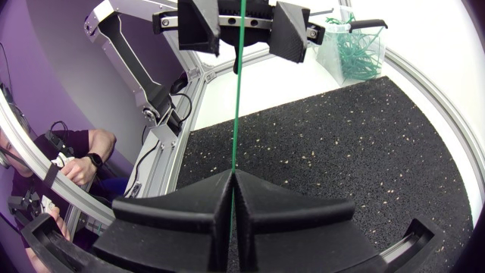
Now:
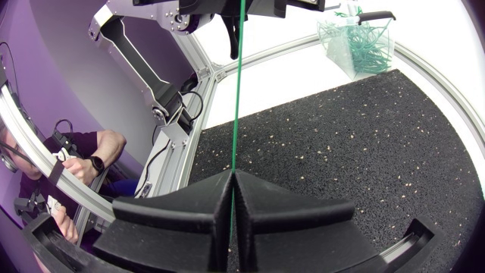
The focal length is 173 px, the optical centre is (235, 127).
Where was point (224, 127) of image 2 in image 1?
[212, 129]
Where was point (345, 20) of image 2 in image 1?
[336, 27]
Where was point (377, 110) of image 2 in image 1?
[363, 117]
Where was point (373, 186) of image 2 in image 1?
[355, 191]
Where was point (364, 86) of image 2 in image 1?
[351, 92]
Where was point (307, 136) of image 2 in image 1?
[292, 141]
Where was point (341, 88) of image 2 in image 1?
[328, 94]
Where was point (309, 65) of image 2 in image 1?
[298, 69]
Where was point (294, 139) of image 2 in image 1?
[280, 144]
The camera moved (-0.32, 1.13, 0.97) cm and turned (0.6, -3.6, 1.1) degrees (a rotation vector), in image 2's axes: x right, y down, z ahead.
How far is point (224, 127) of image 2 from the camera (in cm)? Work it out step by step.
Same point in image 1: (212, 129)
Lens distortion: small
Without the rotation = (212, 129) rotated by (-0.6, 3.6, -1.1) degrees = (223, 131)
Shift in y = 131 - 127 = 4 px, too small to triangulate
Depth: about 44.3 cm
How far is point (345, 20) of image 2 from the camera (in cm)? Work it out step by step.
Same point in image 1: (336, 27)
Lens distortion: too large to triangulate
Depth: about 23.5 cm
